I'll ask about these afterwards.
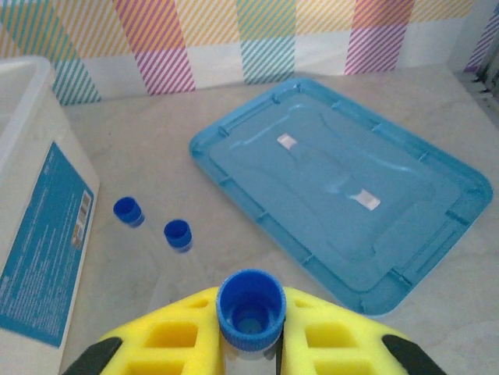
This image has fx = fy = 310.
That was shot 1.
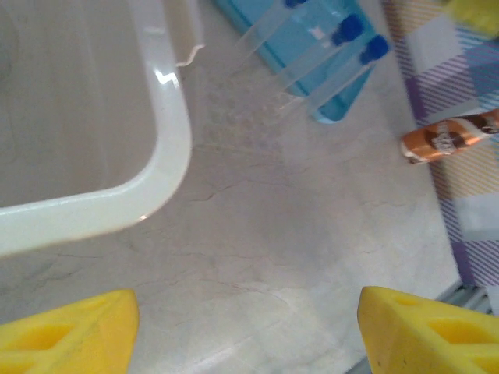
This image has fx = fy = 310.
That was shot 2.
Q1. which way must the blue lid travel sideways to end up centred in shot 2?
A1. left

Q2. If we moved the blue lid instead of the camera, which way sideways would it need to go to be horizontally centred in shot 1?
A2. left

